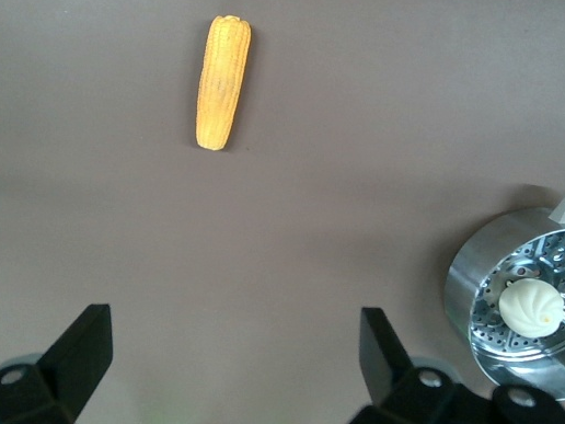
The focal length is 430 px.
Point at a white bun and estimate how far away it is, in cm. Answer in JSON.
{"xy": [534, 306], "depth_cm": 54.2}
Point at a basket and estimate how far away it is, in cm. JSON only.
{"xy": [484, 331], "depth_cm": 59.2}
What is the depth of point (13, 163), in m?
0.548
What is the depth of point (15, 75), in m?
0.521
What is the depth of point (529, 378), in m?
0.565
